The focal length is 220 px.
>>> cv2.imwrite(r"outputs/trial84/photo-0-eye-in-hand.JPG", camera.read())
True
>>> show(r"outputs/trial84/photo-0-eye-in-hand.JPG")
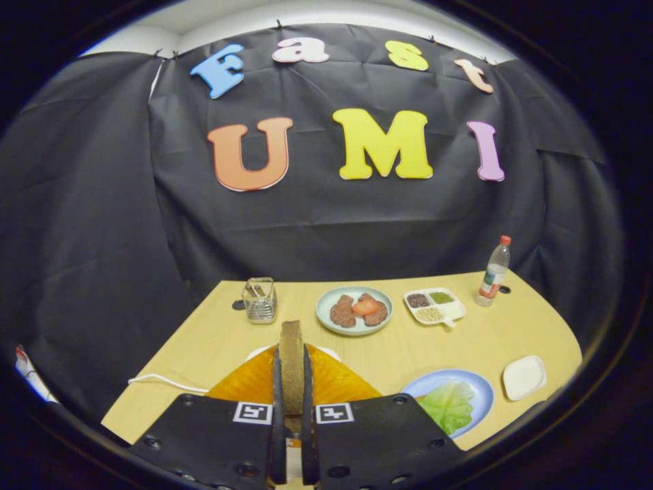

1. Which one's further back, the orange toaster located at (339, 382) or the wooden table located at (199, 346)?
the wooden table
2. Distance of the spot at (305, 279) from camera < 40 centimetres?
nope
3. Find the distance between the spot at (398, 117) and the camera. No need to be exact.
64 centimetres
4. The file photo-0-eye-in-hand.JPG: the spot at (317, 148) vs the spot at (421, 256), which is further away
the spot at (421, 256)
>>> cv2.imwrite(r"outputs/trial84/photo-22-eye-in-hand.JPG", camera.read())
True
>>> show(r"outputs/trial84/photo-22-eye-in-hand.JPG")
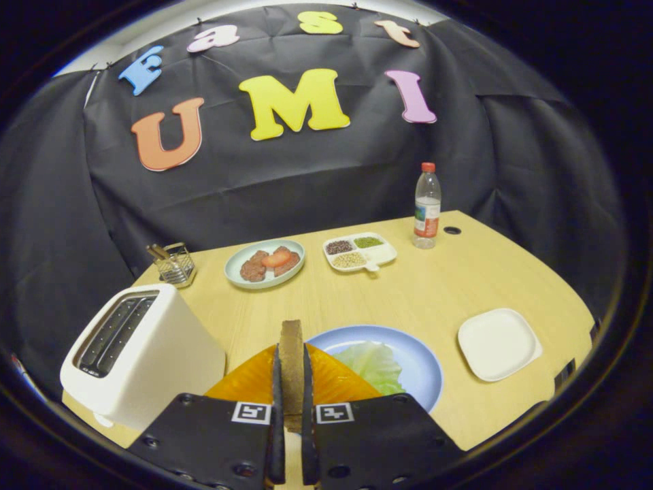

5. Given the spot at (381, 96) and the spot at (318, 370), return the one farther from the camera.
the spot at (381, 96)
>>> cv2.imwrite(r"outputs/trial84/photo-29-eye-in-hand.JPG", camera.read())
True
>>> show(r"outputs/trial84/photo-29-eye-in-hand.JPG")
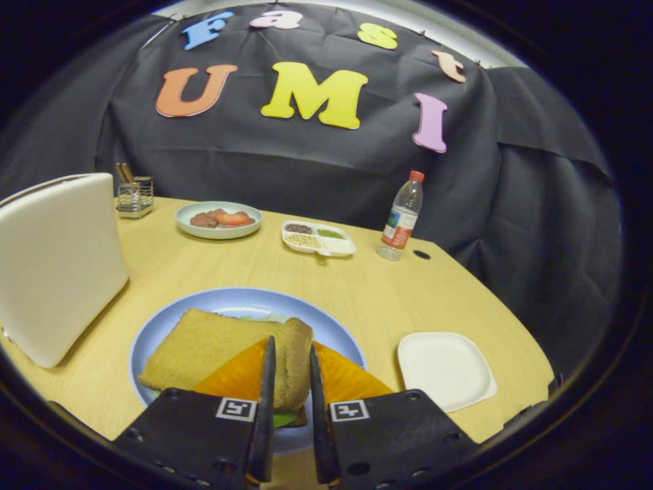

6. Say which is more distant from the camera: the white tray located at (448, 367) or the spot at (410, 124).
the spot at (410, 124)
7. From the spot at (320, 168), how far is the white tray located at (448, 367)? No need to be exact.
73 centimetres
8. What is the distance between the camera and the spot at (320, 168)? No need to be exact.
72 centimetres
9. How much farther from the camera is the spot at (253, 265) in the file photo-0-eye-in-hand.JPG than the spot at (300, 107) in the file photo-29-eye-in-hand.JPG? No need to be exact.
18 centimetres
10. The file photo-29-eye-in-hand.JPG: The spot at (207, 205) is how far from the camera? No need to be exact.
50 centimetres
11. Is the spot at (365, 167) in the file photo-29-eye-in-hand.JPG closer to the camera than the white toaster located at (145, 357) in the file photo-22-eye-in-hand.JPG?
nope
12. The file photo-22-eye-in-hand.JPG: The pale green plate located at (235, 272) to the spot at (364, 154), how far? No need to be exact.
63 centimetres
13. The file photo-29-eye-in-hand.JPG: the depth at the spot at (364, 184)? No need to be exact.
76 centimetres
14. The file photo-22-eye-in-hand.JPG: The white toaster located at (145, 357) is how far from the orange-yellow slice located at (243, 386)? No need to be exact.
11 centimetres
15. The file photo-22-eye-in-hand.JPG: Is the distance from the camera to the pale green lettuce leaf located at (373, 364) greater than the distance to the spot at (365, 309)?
nope
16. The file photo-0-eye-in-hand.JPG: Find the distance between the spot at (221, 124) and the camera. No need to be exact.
63 centimetres
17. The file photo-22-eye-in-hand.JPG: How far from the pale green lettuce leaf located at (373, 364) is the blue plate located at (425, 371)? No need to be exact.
7 centimetres
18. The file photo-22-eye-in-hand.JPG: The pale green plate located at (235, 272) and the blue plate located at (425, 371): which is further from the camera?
the pale green plate
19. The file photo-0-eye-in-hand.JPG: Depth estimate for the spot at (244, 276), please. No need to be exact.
83 centimetres
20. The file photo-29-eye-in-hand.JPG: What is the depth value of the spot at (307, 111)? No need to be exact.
63 centimetres
